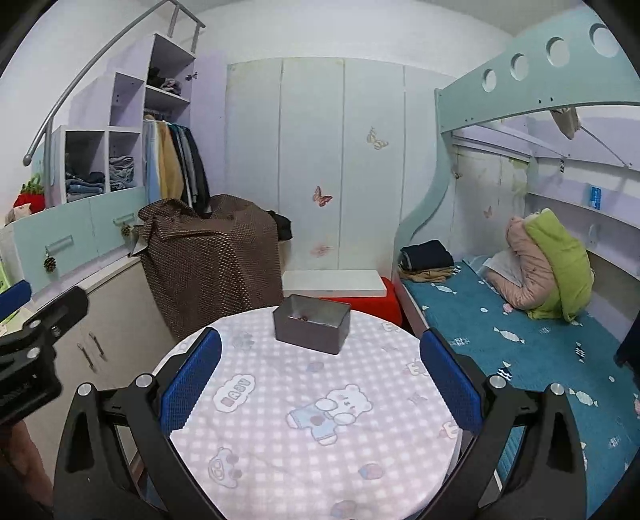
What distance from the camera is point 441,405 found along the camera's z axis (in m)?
0.31

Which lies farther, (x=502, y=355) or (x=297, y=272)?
(x=297, y=272)

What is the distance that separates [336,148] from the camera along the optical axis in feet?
4.62

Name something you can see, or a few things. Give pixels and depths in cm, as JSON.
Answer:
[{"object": "teal mattress", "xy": [520, 344], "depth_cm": 75.5}, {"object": "grey metal box", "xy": [312, 329], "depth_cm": 45.8}, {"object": "brown dotted cloth", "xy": [212, 260], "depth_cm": 85.0}, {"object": "pink checked cloth", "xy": [304, 424], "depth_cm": 30.7}]

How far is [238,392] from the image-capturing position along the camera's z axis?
36.2 centimetres

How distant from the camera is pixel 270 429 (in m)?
0.30

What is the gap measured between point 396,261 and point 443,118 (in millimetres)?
1012

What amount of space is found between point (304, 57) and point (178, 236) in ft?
4.39

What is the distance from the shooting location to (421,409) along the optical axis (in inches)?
12.47

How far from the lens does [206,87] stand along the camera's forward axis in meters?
1.18

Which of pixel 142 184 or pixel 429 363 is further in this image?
pixel 142 184

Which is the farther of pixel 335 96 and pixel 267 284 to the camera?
pixel 335 96

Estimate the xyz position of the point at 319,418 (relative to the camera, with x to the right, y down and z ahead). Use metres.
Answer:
(0.000, 0.238, 0.319)

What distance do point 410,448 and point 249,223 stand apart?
981 millimetres

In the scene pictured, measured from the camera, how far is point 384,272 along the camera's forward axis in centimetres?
167.6

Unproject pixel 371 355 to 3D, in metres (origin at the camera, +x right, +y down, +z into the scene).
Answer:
(0.101, 0.186, 0.454)

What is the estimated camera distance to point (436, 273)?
1.34 meters

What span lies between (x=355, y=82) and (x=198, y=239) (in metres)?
1.31
